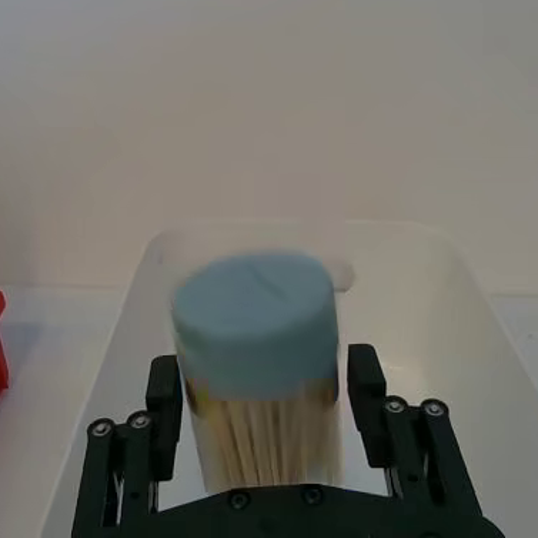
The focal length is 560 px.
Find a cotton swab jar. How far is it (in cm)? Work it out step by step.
Position in the image: (256, 316)
Edge pixels: (185, 376), (336, 363)
Size in the image = sqrt((336 - 185)^2 + (376 - 363)^2) = 152 px
Actual size: about 3.8 cm
Depth = focal length * actual size / size in the image = 560 * 3.8 / 152 = 14.0 cm
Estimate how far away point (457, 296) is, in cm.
33.0
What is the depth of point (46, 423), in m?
0.372
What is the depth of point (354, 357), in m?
0.154
